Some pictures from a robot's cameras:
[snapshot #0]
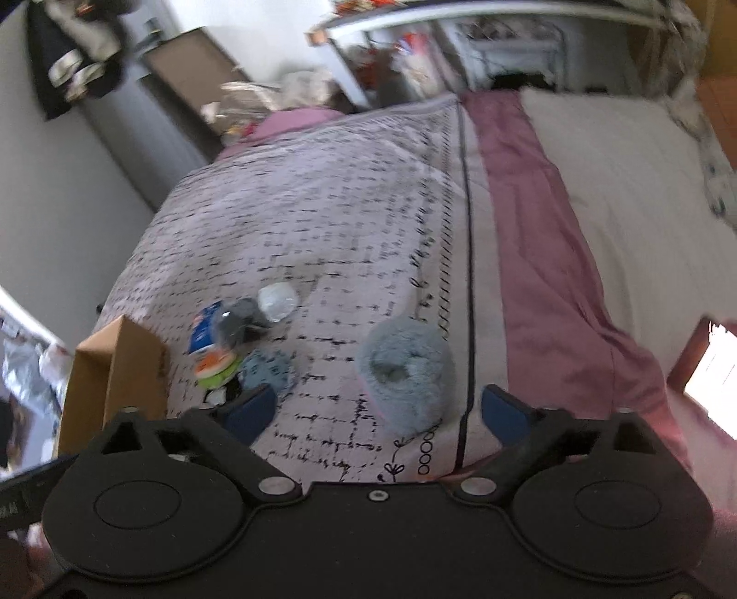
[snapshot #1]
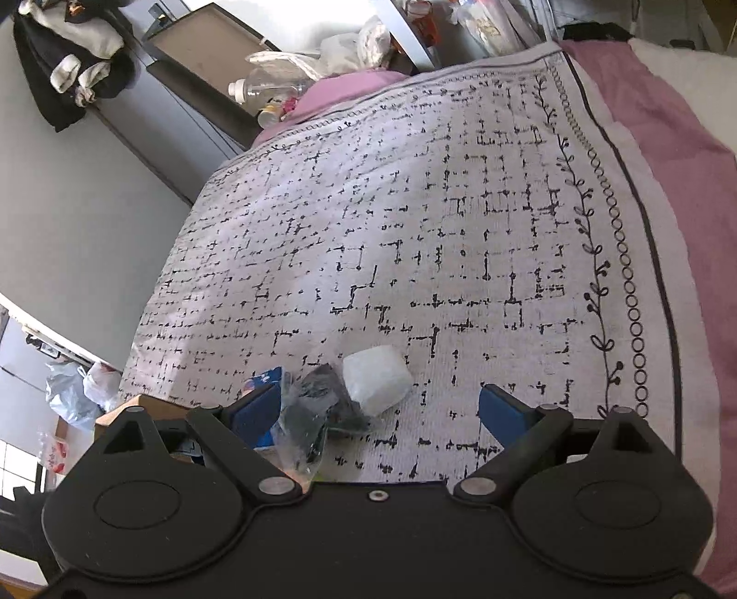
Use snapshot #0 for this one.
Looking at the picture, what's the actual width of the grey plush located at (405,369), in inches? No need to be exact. 3 inches.
